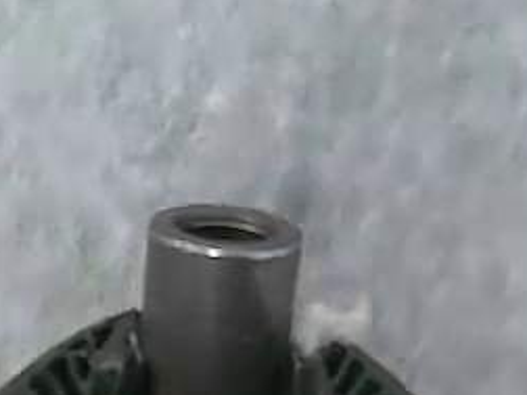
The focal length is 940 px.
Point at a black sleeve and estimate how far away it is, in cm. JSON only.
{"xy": [218, 318], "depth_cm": 11.6}
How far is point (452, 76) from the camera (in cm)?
17.8
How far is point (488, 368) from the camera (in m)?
0.17
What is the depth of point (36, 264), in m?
0.16
